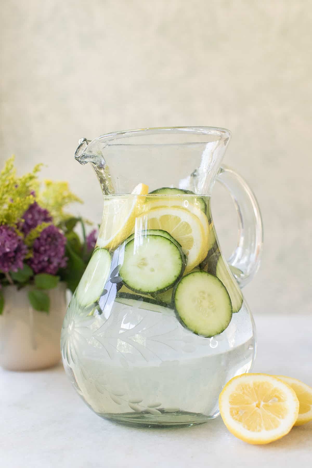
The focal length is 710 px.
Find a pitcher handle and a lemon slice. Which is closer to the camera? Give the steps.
Pitcher handle: pixel (246, 226), depth: about 65.0 cm
Lemon slice: pixel (258, 407), depth: about 53.1 cm
Compare the depths: 53.1 < 65.0
Closer to the camera: lemon slice
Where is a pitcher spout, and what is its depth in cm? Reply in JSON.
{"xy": [96, 164], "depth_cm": 58.1}
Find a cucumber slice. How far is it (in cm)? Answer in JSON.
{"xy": [203, 304], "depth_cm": 53.1}
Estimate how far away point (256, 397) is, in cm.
53.5
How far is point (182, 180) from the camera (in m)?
0.56
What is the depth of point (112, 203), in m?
0.58
